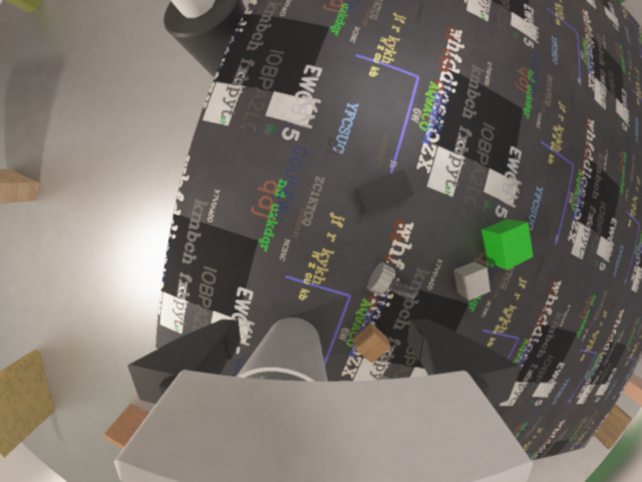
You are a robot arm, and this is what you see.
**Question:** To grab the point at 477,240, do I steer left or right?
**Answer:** right

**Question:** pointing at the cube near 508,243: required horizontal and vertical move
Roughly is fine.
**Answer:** 17cm right, 3cm up

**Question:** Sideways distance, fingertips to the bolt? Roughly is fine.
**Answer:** 5cm right

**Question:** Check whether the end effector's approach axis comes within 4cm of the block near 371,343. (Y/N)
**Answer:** N

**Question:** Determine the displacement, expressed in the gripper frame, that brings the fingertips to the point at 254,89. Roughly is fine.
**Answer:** 7cm left, 17cm up, 14cm forward

